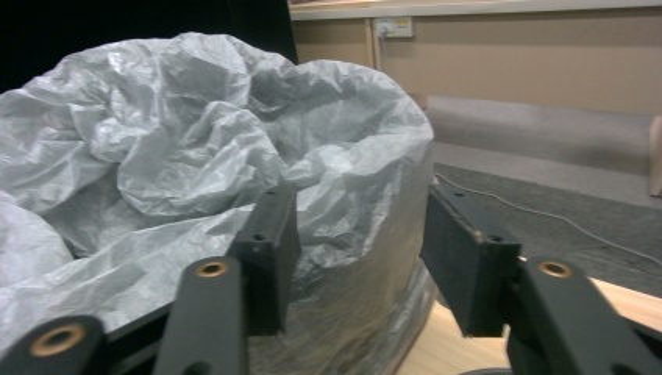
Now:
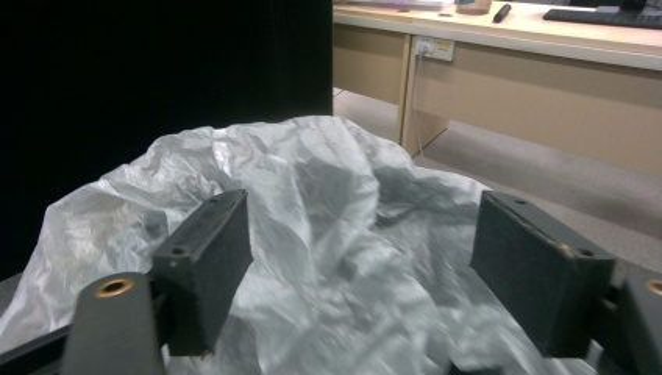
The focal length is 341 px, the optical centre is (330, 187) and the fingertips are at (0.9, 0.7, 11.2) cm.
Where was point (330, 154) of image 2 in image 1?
[207, 56]
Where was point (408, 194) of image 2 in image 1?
[283, 91]
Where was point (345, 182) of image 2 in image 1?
[222, 78]
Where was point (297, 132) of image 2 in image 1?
[180, 42]
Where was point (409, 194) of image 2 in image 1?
[284, 91]
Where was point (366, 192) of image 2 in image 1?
[240, 85]
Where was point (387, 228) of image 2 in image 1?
[270, 122]
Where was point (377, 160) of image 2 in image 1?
[256, 67]
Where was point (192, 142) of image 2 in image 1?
[94, 57]
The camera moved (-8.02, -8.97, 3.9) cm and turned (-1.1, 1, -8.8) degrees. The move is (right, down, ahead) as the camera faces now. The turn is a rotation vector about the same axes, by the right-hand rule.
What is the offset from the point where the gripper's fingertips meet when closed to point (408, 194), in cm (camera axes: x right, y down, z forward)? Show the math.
Same point in image 1: (283, 91)
Lens distortion: small
Corrected for the turn = (283, 91) rotated by (1.1, -1, 8.8) degrees = (293, 77)
Shift in y = 77 − 194 = -117 px
Pixels from centre = 77 − 187 = -110 px
Depth = (focal length × move down − pixels from centre × move ahead) / shift = (341 × (-8.97) − (-110) × 3.9) / (-117) = (-3058.77 − (-429)) / (-117) = -2629.77 / (-117) = 22.5 cm
Right of the camera = (x − centre x) × depth / focal length = (408 − 330) × 22.5 / 341 = 5.1 cm
Down from the camera = (y − centre y) × depth / focal length = (194 − 187) × 22.5 / 341 = 0.5 cm
From the fingertips = (right, down, depth) − fingertips = (5.1, 0.5, 22.5) − (0.9, 0.7, 11.2) = (4.2, -0.2, 11.3) cm
If I closed now, would that point be between the fingertips? no
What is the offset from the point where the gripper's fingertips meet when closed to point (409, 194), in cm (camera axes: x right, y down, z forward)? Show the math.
Same point in image 1: (284, 91)
Lens distortion: small
Corrected for the turn = (284, 91) rotated by (1.1, -1, 8.8) degrees = (294, 77)
Shift in y = 77 − 194 = -117 px
Pixels from centre = 77 − 187 = -110 px
Depth = (focal length × move down − pixels from centre × move ahead) / shift = (341 × (-8.97) − (-110) × 3.9) / (-117) = (-3058.77 − (-429)) / (-117) = -2629.77 / (-117) = 22.5 cm
Right of the camera = (x − centre x) × depth / focal length = (409 − 330) × 22.5 / 341 = 5.2 cm
Down from the camera = (y − centre y) × depth / focal length = (194 − 187) × 22.5 / 341 = 0.5 cm
From the fingertips = (right, down, depth) − fingertips = (5.2, 0.5, 22.5) − (0.9, 0.7, 11.2) = (4.3, -0.2, 11.3) cm
If I closed now, would that point be between the fingertips? no
